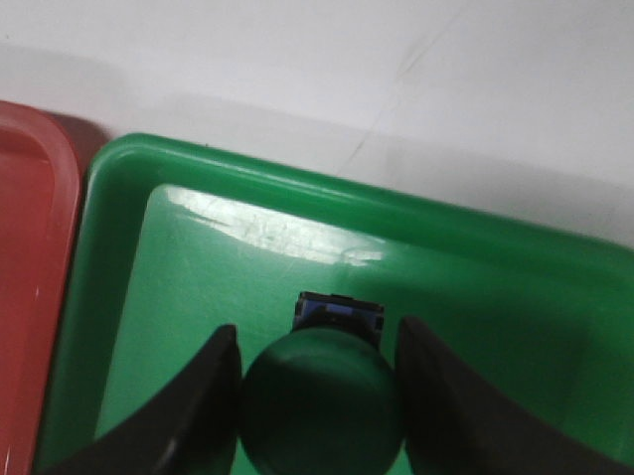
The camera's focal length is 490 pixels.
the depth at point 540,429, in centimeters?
7.0

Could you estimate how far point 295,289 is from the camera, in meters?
0.234

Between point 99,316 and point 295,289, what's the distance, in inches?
3.7

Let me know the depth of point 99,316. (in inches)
9.3

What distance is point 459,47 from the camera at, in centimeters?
21.9

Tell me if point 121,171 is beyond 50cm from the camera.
No.

